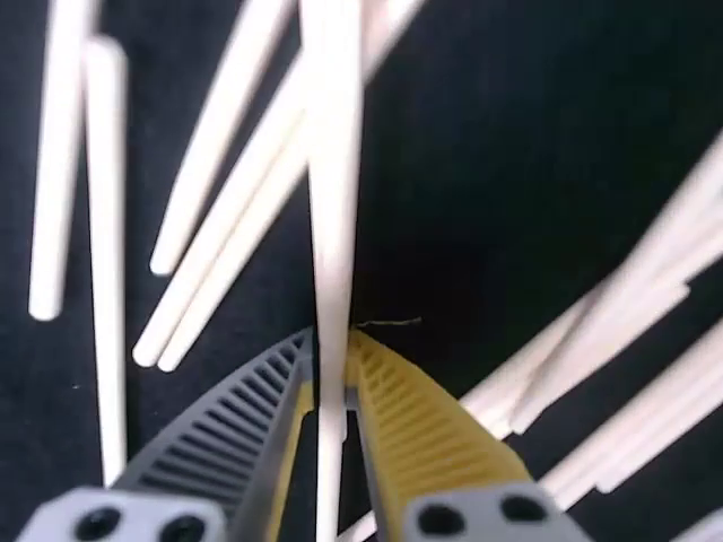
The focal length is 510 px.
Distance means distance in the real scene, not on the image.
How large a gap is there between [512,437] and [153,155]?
4.44 inches

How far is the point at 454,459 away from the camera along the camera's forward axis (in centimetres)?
8.6

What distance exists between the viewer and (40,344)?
11.8 cm

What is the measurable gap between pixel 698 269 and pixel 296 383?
8.7 cm

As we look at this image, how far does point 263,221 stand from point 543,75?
2.27 inches

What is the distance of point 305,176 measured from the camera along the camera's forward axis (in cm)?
9.9

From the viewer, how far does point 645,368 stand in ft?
0.402

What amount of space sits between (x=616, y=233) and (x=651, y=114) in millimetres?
24

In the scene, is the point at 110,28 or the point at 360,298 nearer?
the point at 110,28

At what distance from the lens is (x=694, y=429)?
0.437 ft

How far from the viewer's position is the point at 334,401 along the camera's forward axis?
0.386 ft

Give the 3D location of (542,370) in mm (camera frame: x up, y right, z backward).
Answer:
(-26, 47, -125)

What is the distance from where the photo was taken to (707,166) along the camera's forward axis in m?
0.096

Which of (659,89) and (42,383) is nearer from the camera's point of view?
(659,89)

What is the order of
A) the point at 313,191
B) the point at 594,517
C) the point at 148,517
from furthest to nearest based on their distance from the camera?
the point at 594,517 → the point at 313,191 → the point at 148,517

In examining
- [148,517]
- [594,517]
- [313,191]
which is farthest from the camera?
[594,517]

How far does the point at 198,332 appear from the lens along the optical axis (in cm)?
11.9

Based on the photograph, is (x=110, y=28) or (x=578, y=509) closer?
(x=110, y=28)

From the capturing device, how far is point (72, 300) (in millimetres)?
111

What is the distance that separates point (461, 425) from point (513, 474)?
0.013 m

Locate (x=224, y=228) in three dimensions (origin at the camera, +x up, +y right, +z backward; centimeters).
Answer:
(0.7, -2.5, -10.3)

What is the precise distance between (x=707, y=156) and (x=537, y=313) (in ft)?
0.146

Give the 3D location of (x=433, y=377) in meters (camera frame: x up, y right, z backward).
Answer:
(-0.028, 0.021, -0.128)
